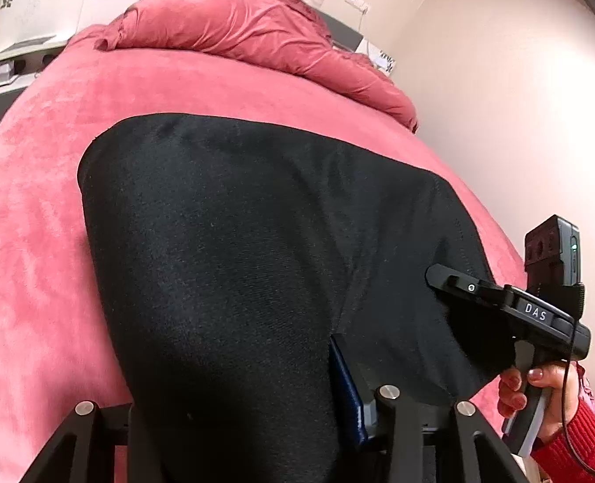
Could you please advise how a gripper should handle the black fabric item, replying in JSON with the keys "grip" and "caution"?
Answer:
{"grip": "Pinch the fabric firmly at its edges and lift it smoothly", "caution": "Avoid snagging the cloth or pulling up the bedding underneath"}
What's the as-the-crow-flies distance from the spot at pixel (310, 212) to the spot at pixel (361, 259)? Report lengths in mm.
Answer:
38 mm
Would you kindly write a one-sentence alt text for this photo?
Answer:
Black fabric is held up by grippers above a bed with pinkish-red bedding, with a person's hand holding one of the grippers on the right.
Tell me which of the spot at pixel (297, 224) and the pants near (262, 267) is more distant from the lens.
Answer:
the spot at pixel (297, 224)
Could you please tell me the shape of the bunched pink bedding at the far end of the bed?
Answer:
A long, puffy roll
For the log: distance between the pants near (262, 267) and the point near (262, 34)? Report lengths in mm.
Answer:
1049 mm
